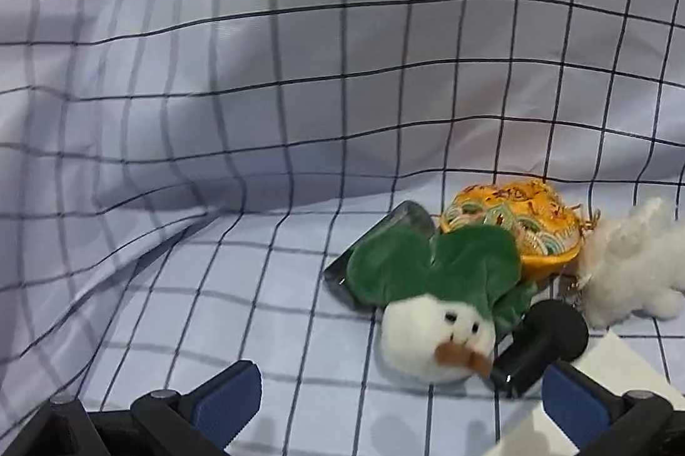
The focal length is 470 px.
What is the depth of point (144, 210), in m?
0.278
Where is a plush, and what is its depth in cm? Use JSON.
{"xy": [450, 292], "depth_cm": 20.7}
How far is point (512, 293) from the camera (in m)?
0.232
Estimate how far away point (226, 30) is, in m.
0.205
